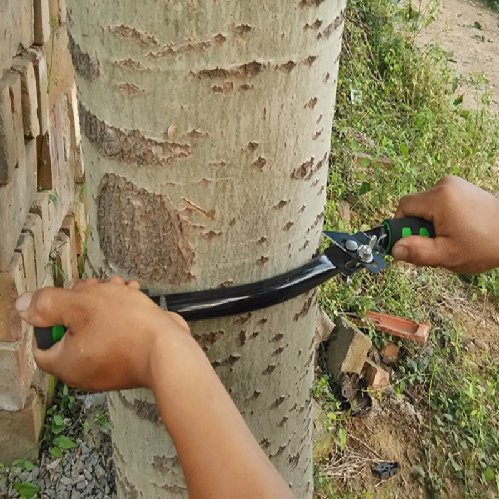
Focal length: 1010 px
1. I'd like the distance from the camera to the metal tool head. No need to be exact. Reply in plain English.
I'd estimate 1156 millimeters.
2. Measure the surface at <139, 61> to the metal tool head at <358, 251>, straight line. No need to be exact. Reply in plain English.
Estimated: 361 millimeters.
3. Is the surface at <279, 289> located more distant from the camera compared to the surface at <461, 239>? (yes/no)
no
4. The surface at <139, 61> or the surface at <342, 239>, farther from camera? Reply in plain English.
It's the surface at <342, 239>.
